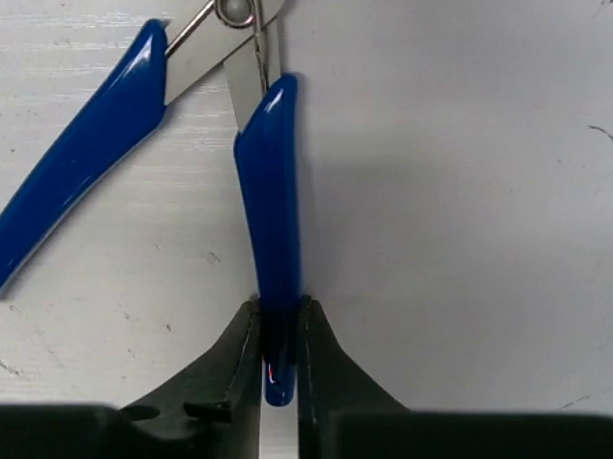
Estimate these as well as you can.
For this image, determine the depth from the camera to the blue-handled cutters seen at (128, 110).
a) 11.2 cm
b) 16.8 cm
a
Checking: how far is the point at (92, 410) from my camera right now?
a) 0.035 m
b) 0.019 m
a
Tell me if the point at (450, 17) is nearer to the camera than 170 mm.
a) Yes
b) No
a
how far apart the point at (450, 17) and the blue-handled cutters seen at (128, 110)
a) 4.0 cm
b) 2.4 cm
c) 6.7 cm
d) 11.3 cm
c
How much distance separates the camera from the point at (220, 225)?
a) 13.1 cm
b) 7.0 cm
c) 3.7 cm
a
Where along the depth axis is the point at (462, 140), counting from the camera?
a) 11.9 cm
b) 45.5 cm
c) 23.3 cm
a
